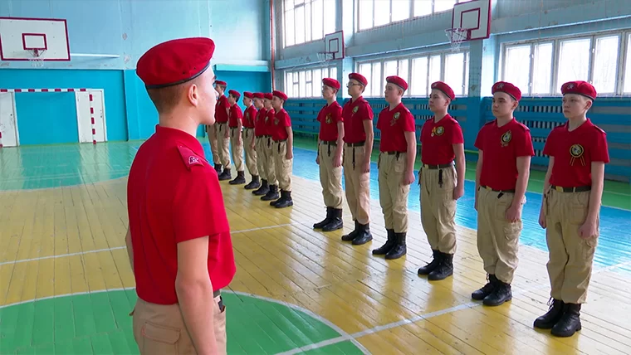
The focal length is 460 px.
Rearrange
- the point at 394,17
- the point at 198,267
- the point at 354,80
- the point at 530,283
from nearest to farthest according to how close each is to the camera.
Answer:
1. the point at 198,267
2. the point at 530,283
3. the point at 354,80
4. the point at 394,17

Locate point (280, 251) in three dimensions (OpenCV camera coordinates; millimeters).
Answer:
(-393, 828, 5117)

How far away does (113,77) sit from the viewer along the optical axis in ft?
58.4

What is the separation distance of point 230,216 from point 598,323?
475 centimetres

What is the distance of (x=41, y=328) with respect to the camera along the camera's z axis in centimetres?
343

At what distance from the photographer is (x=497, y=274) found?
367 centimetres

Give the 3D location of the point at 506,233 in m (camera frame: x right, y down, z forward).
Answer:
(1.47, 0.43, 3.54)

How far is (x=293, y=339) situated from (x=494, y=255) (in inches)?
68.5

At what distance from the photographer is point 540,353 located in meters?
2.96

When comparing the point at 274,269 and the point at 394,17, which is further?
the point at 394,17

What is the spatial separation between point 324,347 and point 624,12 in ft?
26.5

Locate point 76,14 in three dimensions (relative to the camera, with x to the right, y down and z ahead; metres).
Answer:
(-8.68, -5.93, 16.70)

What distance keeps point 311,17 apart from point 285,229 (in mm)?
13818

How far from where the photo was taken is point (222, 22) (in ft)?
63.9

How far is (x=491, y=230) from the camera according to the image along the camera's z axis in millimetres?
3619

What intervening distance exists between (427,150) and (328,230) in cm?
212

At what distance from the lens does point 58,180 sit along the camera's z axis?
9.59 meters

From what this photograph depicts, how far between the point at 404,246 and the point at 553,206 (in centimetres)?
192

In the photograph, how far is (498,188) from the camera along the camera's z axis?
11.6 feet

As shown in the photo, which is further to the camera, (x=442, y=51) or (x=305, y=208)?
(x=442, y=51)

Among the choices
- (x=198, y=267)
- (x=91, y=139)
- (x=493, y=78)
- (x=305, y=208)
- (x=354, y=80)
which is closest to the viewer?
(x=198, y=267)

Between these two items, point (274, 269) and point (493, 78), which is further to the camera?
point (493, 78)

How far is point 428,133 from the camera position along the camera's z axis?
13.6 feet
